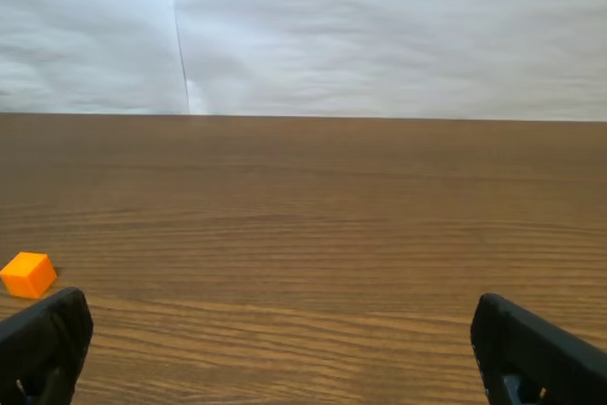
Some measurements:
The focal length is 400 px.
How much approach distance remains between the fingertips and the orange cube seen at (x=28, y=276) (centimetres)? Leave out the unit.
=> 14.3
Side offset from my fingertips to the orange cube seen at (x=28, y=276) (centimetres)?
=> left 21.4
